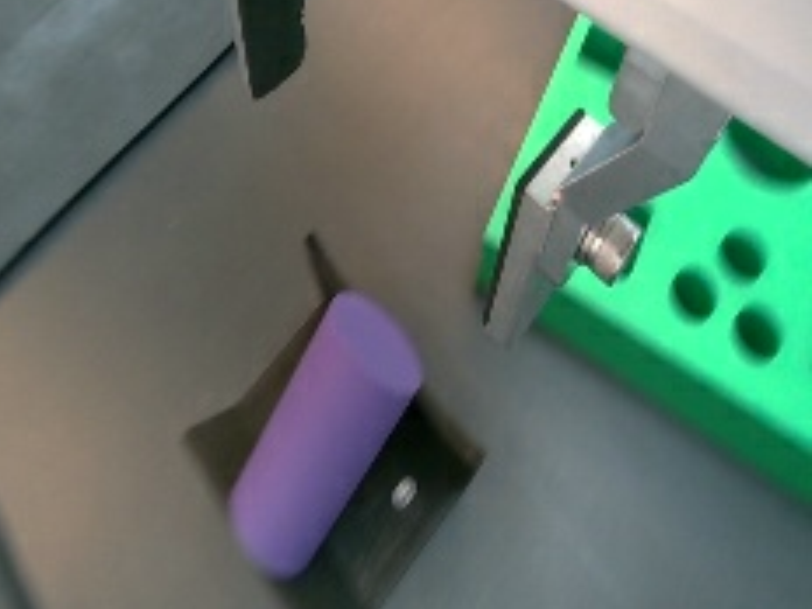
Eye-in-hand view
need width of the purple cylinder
0.049 m

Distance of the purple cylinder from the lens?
0.230 m

